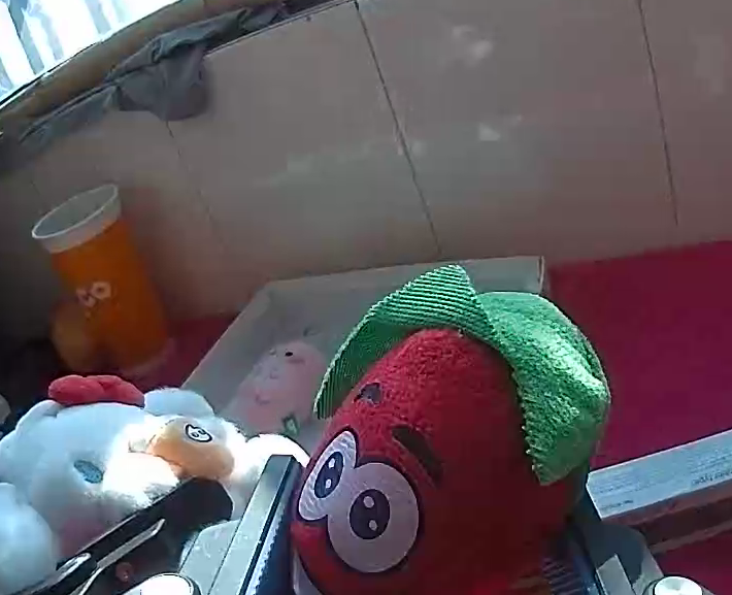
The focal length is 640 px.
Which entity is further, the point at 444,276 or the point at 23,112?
the point at 23,112

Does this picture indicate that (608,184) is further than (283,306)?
No

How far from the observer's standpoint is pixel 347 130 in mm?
489

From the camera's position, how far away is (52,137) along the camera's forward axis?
55.4 centimetres

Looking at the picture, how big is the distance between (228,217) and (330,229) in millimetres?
97

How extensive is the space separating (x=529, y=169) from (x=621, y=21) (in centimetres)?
13.5

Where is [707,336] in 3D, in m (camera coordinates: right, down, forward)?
(0.220, 0.024, 0.369)

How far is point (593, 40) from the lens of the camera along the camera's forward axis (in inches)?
15.81

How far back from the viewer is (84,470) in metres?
0.167

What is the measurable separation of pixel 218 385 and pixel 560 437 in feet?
1.425

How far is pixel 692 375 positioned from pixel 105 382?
1.054 feet

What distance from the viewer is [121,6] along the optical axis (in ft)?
2.250

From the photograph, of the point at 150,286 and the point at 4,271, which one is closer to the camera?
the point at 150,286

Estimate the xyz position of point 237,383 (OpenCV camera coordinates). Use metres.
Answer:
(-0.105, 0.069, 0.510)

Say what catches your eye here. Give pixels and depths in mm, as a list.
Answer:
- red chili plush (394,534): 86 mm
- tiled wall (631,91): 413 mm

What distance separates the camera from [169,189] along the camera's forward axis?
55.9 cm

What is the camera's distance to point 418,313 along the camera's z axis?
10.2 centimetres

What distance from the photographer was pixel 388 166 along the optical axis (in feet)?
1.628
